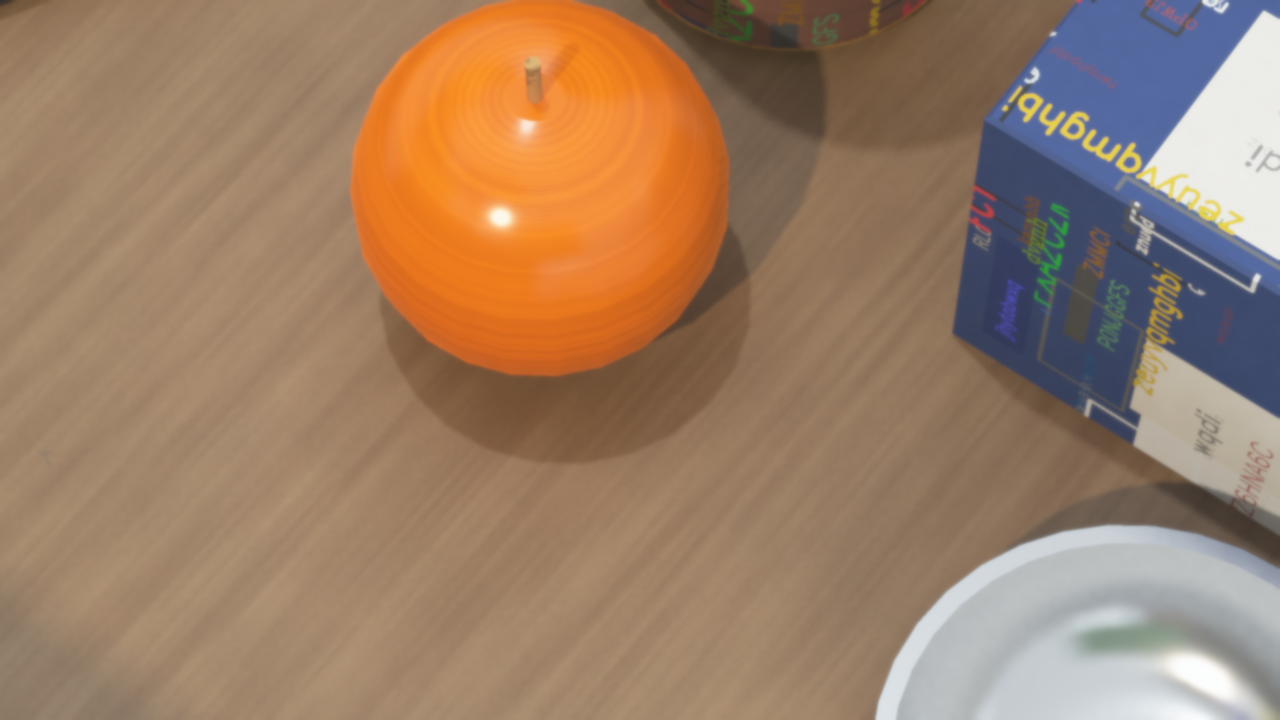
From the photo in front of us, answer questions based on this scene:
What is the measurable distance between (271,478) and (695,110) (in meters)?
0.095

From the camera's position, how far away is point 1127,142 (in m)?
0.545

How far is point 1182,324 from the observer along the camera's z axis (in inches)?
22.02

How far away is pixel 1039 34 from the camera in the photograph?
2.097ft

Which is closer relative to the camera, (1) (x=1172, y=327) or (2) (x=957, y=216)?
(1) (x=1172, y=327)

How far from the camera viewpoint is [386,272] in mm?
580

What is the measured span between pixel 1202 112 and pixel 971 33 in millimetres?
98

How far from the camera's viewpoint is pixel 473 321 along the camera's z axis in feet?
1.884

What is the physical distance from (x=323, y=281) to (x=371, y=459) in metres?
0.035

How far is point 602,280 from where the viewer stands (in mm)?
569

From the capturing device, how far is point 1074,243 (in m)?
0.561

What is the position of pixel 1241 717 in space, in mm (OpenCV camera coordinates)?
(96, 57, 574)

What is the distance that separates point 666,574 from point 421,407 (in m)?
0.051

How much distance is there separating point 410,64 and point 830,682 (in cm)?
12.1

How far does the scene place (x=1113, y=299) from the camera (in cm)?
56.7

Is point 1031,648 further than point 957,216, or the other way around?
point 957,216

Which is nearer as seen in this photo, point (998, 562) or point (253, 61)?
point (998, 562)

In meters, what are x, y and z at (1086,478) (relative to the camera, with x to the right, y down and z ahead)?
(0.074, 0.020, 0.600)

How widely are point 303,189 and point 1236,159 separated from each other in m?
0.170

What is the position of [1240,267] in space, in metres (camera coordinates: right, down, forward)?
(0.089, -0.014, 0.536)

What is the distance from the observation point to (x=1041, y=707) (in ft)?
1.892
